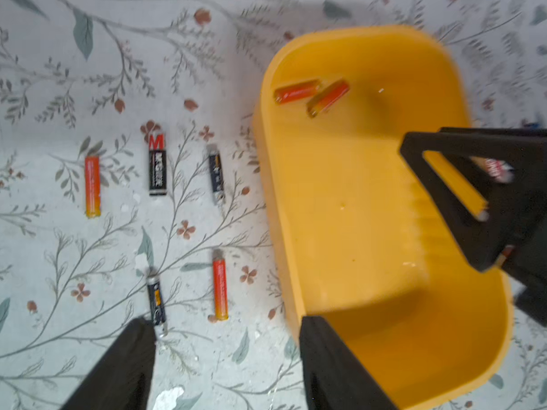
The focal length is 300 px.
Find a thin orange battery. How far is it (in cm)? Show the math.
Pixel: (326, 98)
Opposite edges: (307, 112), (347, 83)
Size in the image = √((347 - 307)² + (112 - 83)²) = 49 px
Actual size ≈ 4.5 cm
Depth = focal length × actual size / size in the image = 300 × 4.5 / 49 = 27.6 cm
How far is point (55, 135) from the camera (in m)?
0.23
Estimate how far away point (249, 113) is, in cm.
26.3
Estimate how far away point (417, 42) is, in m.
0.22
